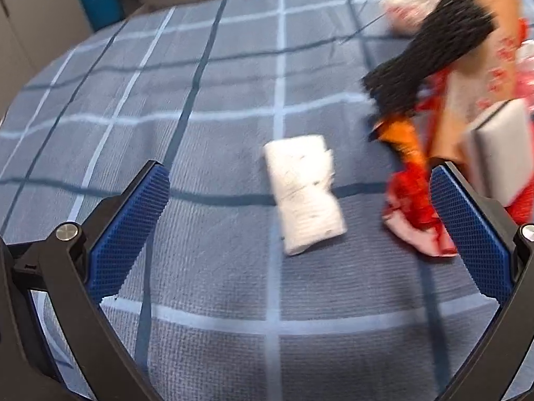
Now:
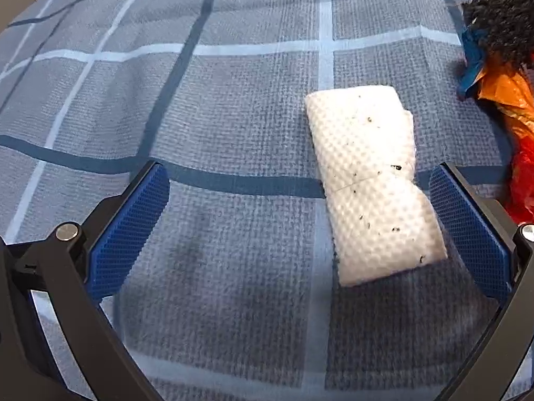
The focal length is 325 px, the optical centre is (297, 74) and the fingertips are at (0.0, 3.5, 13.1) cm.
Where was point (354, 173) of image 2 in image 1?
[290, 188]
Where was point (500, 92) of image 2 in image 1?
[393, 133]
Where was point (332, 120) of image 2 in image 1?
[278, 159]
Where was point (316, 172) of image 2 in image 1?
[271, 190]
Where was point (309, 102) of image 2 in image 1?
[266, 149]
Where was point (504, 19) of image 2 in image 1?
[387, 87]
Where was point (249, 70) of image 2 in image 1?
[228, 129]
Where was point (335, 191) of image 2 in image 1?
[280, 199]
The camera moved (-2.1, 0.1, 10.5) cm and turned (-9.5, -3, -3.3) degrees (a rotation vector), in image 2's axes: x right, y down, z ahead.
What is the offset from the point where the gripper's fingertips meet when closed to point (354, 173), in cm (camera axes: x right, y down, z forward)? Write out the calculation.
In image 1: (290, 188)
Lens distortion: small
Corrected for the turn = (290, 188) rotated by (9.5, 3, 3.3) degrees = (302, 130)
Disparity in x = 302 - 354 = -52 px
Pixels from centre = 302 - 297 = 5 px
Depth = (focal length · move right - pixels from centre · move ahead) / disparity = (325 · (-2.1) - 5 · 10.5) / (-52) = (-682.5 - 52.5) / (-52) = -735 / (-52) = 14.1 cm
Right of the camera ≈ 2.6 cm
Down from the camera ≈ 4.5 cm
Offset = (right, down, depth) - fingertips = (2.6, 4.5, 14.1) - (0.0, 3.5, 13.1) = (2.6, 1.0, 1.0) cm
Between the fingers? maybe
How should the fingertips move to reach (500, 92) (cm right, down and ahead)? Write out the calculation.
In image 1: (393, 133)
Lens distortion: too large to triangulate
Depth by eye ≈ 15.4 cm
Right of the camera ≈ 11.2 cm
Down from the camera ≈ 1.0 cm
Offset = (right, down, depth) - fingertips = (11.2, 1.0, 15.4) - (0.0, 3.5, 13.1) = (11.2, -2.5, 2.3) cm
Between the fingers? no
